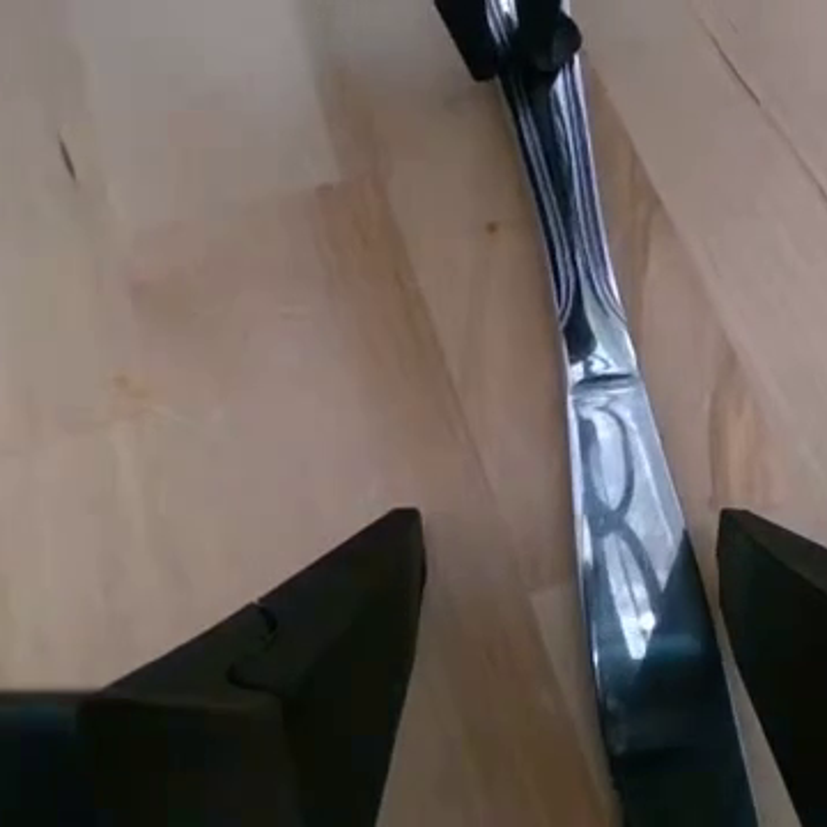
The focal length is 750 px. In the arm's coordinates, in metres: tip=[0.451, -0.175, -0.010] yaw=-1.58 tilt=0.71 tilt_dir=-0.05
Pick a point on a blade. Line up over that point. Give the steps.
Blade: at (619, 577)
Where the gripper would land: (573, 550)
Error right in the image ~ 0.006 m
Error up in the image ~ -0.005 m
Image right, in the arm's axes = (cos(yaw), sin(yaw)) = (cos(-1.58), sin(-1.58)) = (-0.009, -1.000)
Image up, in the arm's axes = (-sin(yaw), cos(yaw)) = (1.000, -0.009)
Move = error right * image right + error up * image up = 0.006 * (-0.009, -1.000) + (-0.005) * (1.000, -0.009) = (-0.005, -0.006) m
Target = tip + move = (0.451, -0.175) + (-0.005, -0.006) = (0.446, -0.181) m
Distance to move = sqrt((-0.005)**2 + (-0.006)**2) = 0.008 m
Lined up before the move (within 0.02 m)? 0.008 < 0.02, so yes
